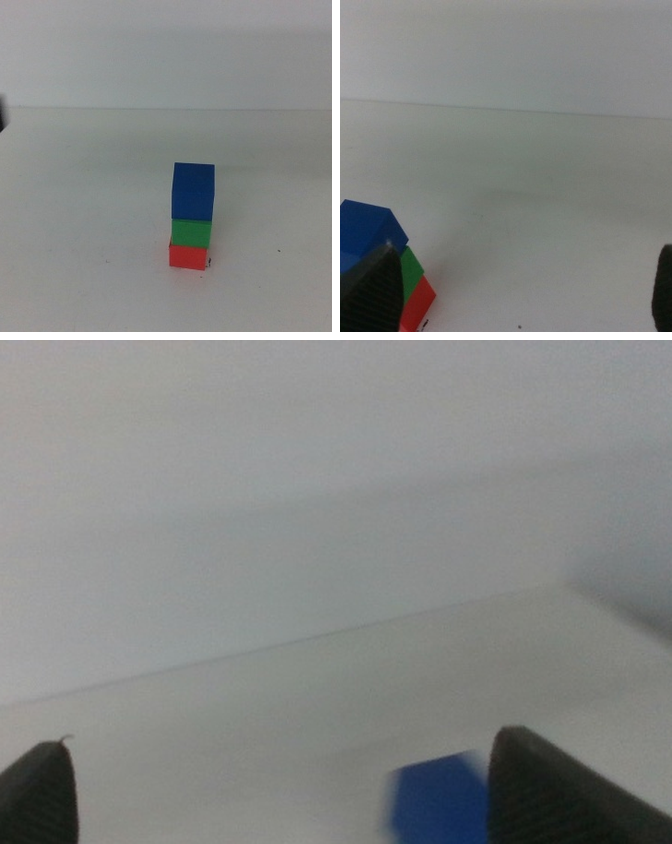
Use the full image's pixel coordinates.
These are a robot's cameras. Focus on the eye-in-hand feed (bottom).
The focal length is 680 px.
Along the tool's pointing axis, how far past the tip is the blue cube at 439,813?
19.5 centimetres
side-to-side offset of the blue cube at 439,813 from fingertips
Right by 9.1 centimetres
